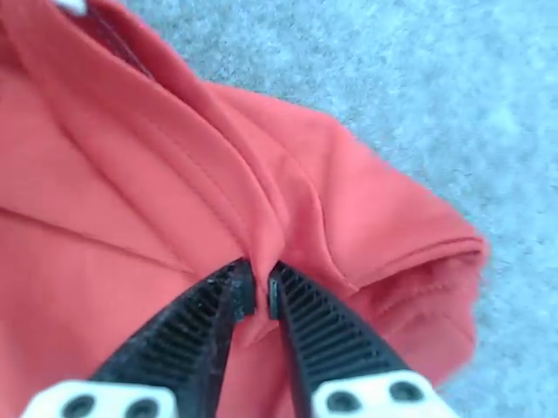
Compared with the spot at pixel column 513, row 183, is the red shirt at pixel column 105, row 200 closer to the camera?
yes
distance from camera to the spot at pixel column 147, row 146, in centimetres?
12.8 centimetres from the camera.
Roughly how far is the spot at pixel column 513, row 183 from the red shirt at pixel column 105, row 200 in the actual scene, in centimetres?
Just about 16.1 centimetres.
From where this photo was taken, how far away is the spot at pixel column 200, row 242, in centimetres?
Roughly 13.5 centimetres from the viewpoint.
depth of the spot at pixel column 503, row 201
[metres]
About 0.168 metres from the camera.
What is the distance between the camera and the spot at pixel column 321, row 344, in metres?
Depth: 0.090 metres.
